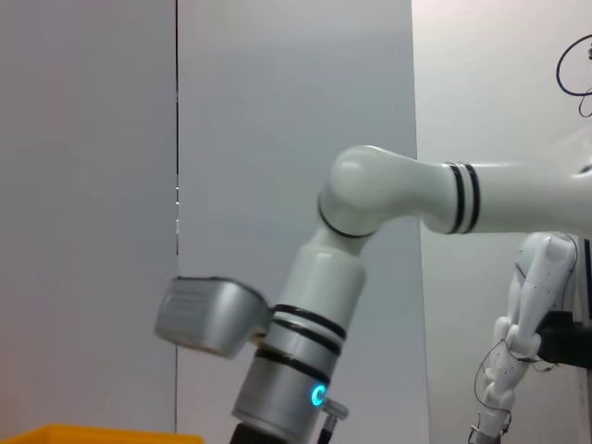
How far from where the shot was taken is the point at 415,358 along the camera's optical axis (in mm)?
834

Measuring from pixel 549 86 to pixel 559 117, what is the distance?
0.16 meters

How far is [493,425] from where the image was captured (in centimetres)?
187.3

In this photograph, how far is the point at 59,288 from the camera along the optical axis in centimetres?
68.5

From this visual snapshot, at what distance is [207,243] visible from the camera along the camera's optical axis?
37.00 inches

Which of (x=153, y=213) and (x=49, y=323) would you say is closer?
(x=49, y=323)

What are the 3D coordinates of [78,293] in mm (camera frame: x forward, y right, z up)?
(718, -267, -87)

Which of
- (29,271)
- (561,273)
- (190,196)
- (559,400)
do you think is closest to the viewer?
(29,271)

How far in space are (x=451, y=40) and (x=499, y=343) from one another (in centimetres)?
171.9

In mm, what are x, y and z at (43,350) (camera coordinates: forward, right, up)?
(655, -284, -145)

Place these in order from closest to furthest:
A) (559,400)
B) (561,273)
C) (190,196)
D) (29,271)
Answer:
(29,271)
(190,196)
(561,273)
(559,400)

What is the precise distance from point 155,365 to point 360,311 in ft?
1.07

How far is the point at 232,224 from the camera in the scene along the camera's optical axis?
931 mm

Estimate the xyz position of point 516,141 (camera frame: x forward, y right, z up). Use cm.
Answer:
(284.9, 113.6, 41.5)

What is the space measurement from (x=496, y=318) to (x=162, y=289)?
1888mm

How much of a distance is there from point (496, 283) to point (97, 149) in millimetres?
2054

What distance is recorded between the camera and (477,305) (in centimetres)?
244.5

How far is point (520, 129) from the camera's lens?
2853 mm

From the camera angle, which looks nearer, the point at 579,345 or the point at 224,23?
the point at 224,23

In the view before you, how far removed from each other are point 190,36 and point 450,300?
6.077 feet

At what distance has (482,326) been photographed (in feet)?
7.98

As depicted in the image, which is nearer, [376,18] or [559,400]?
[376,18]

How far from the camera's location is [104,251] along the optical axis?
2.524 ft
